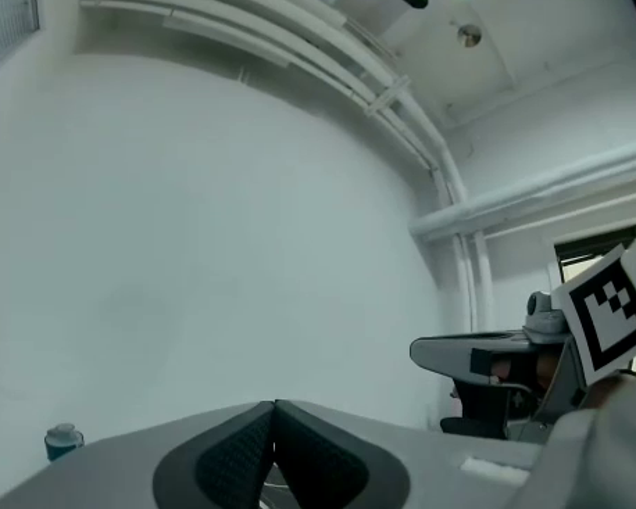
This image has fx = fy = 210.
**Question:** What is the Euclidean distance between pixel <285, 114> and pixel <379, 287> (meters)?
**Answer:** 1.294 m

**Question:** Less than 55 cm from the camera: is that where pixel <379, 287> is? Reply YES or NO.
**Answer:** NO

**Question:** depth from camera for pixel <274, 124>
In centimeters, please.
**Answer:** 120.4 cm

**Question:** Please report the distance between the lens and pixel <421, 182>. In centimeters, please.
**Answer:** 231.9 cm

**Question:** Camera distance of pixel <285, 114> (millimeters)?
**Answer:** 1306 mm

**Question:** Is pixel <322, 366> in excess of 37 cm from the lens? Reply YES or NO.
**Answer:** YES

